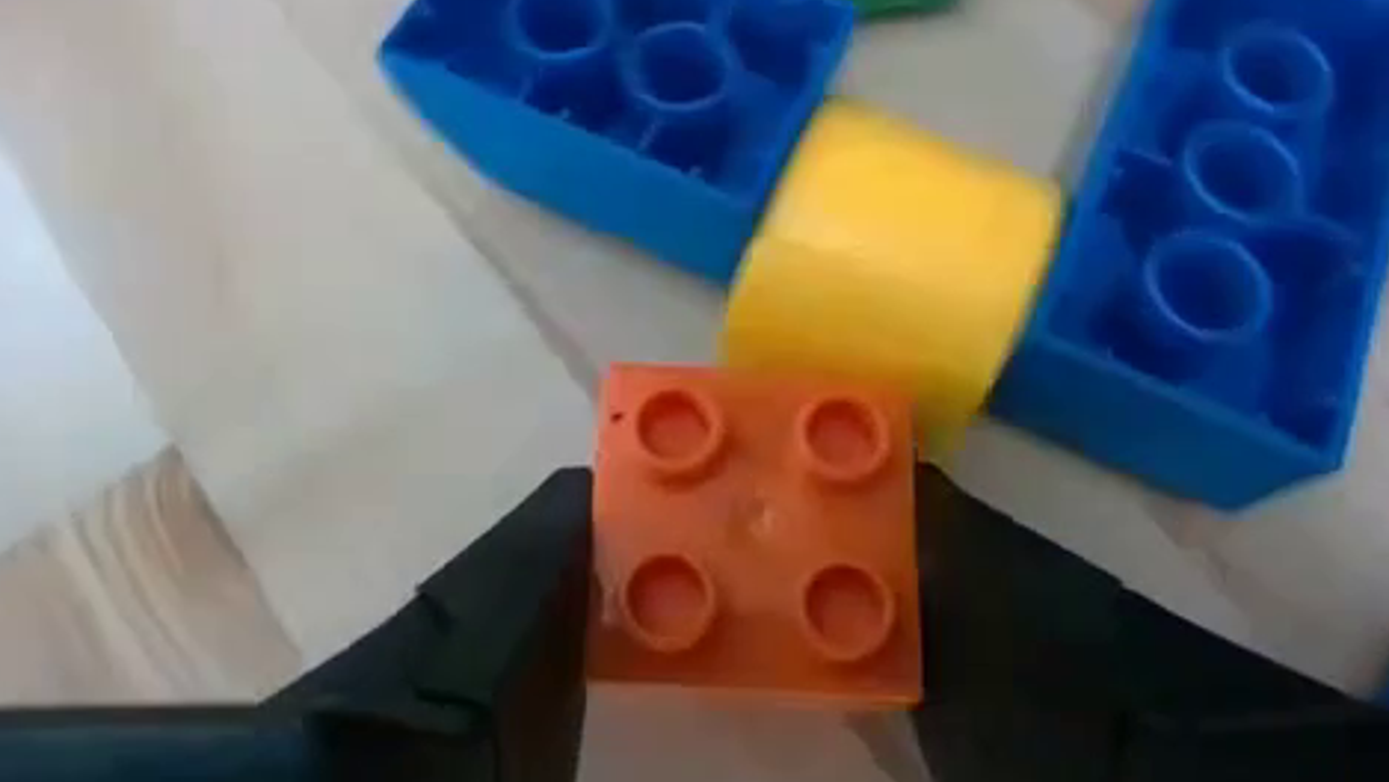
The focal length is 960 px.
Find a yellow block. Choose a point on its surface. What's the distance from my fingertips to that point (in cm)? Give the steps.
Where the fingertips would meet: at (731, 520), depth ≈ 11.0 cm
Yellow block: at (889, 271), depth ≈ 10.1 cm
Forward = object depth - fingertip depth = 10.1 - 11.0 = -0.9 cm
Right of the fingertips ≈ 1.6 cm
Down from the fingertips ≈ -2.8 cm
Straight-line distance = √(forward² + right² + down²) = √((-0.9)² + 1.6² + (-2.8)²) = 3.3 cm
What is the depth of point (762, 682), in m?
0.087
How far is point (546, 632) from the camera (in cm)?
7.4
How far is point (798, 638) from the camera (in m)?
0.089
